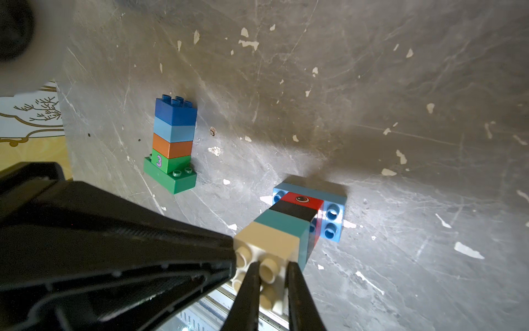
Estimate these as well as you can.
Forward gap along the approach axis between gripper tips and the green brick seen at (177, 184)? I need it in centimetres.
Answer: 12.1 centimetres.
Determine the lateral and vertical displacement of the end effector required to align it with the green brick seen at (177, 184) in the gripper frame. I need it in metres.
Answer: 0.110 metres left, 0.026 metres down.
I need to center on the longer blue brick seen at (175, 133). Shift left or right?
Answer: Left.
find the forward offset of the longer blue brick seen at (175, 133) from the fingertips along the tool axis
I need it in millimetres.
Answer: 131 millimetres.
